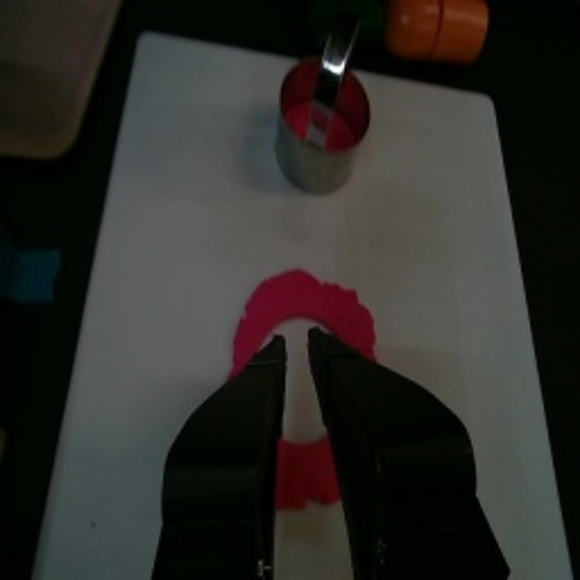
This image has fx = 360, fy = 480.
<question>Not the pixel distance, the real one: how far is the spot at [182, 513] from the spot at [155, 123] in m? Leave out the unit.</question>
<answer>0.236</answer>
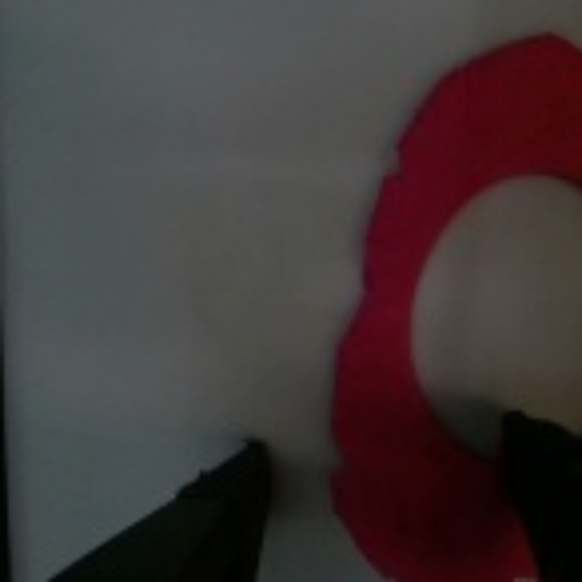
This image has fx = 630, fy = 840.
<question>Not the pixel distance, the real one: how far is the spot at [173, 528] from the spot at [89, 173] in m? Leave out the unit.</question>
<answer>0.069</answer>
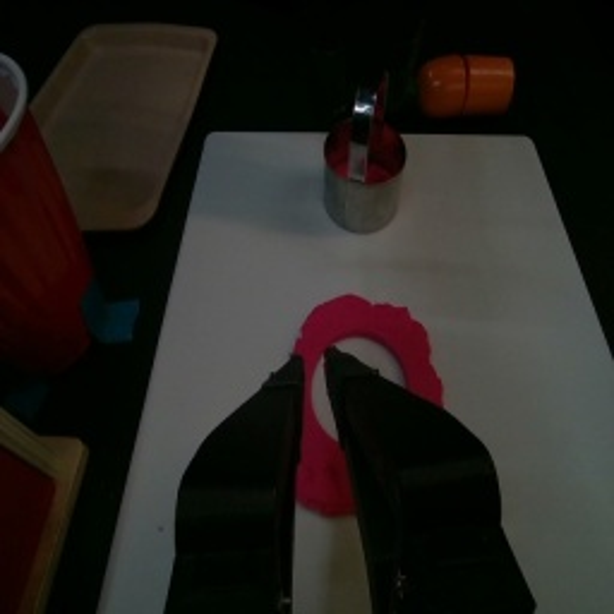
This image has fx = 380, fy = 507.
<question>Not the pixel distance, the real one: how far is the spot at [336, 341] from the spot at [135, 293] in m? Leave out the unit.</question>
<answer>0.146</answer>
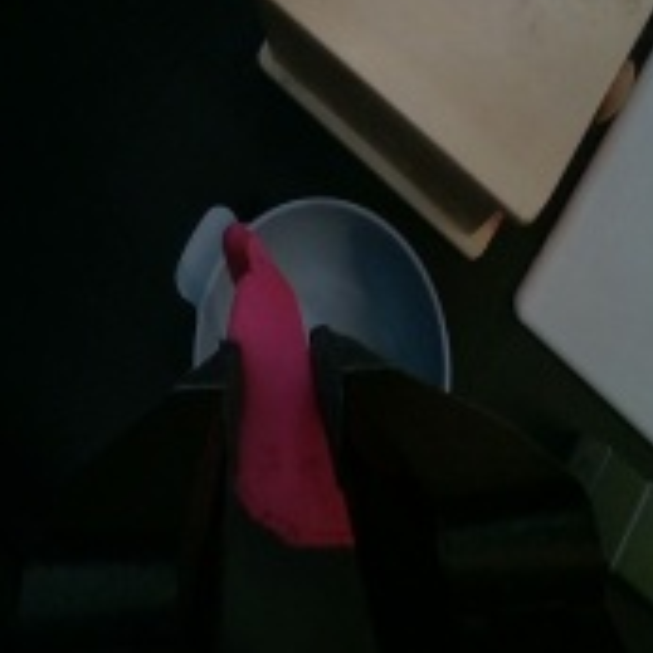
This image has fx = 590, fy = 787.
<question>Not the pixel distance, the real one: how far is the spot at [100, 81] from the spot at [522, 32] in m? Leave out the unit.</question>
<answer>0.256</answer>
